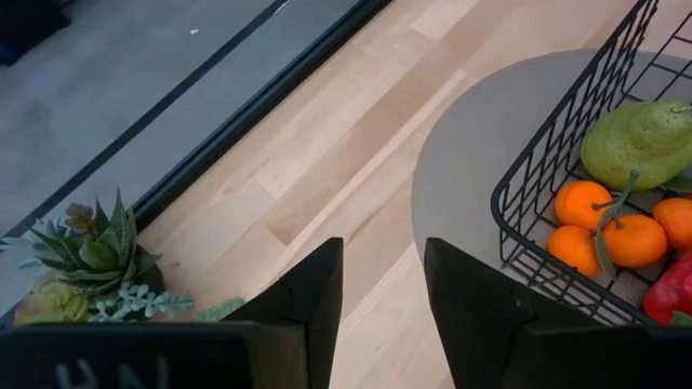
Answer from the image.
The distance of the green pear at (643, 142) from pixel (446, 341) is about 29 cm.
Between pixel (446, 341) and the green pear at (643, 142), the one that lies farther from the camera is the green pear at (643, 142).
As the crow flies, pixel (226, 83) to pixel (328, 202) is 160 cm.
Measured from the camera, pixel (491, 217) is 34 cm away.
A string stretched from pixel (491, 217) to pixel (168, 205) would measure 36 cm.
